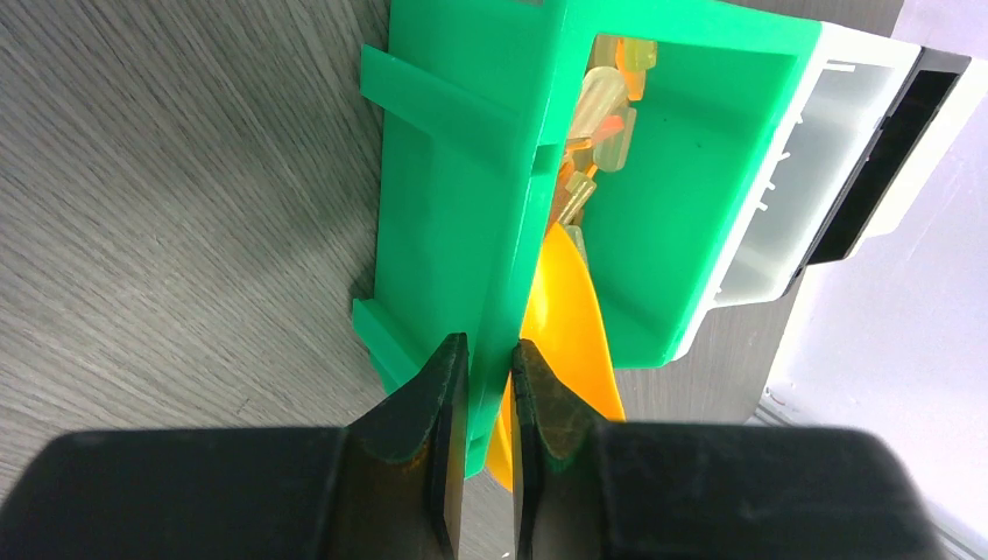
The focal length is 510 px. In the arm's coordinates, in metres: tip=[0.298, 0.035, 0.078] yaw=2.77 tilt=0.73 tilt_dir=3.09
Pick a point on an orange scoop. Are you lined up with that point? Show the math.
Orange scoop: pixel (564, 326)
Spot straight below the gripper: (406, 276)
Offset right in the image: about 0.047 m
Offset up in the image: about -0.027 m
Image right, in the arm's axes = (cos(yaw), sin(yaw)) = (cos(2.77), sin(2.77)) = (-0.932, 0.363)
Image up, in the arm's axes = (-sin(yaw), cos(yaw)) = (-0.363, -0.932)
Move = offset right * image right + offset up * image up = 0.047 * (-0.932, 0.363) + (-0.027) * (-0.363, -0.932) = (-0.034, 0.042) m
Target = tip + move = (0.298, 0.035) + (-0.034, 0.042) = (0.264, 0.077) m
Distance to move = sqrt((-0.034)^2 + 0.042^2) = 0.054 m
Lined up (within 0.02 m)? 0.054 >= 0.02, so no
